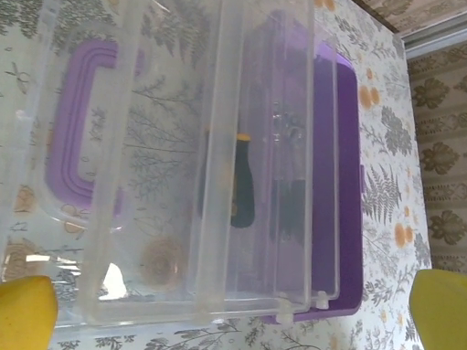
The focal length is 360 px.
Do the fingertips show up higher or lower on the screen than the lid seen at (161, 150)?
lower

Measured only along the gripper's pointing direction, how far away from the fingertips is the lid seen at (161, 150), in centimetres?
20.3 cm

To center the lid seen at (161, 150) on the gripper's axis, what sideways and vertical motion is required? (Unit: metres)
left by 0.057 m; down by 0.051 m

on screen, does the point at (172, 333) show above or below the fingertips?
below

